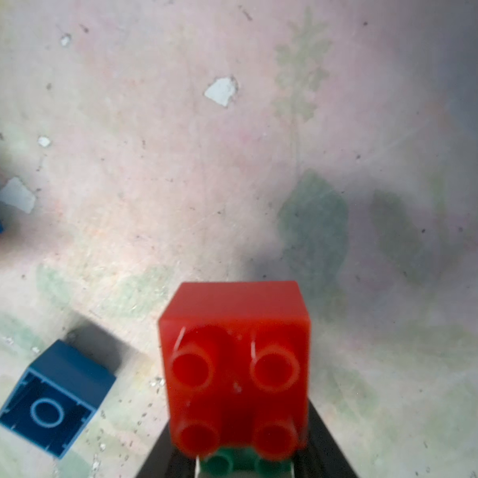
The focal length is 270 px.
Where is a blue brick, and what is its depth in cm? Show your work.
Location: (49, 409)
Edge pixels: (22, 377), (89, 419)
Span in pixels = sqrt((89 - 22)^2 + (419 - 377)^2) = 79 px
Actual span: about 3.2 cm
Distance = focal length * actual span / span in pixels = 270 * 3.2 / 79 = 10.9 cm
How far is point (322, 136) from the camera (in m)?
0.11
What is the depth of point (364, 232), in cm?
11.7
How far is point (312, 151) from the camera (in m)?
0.11
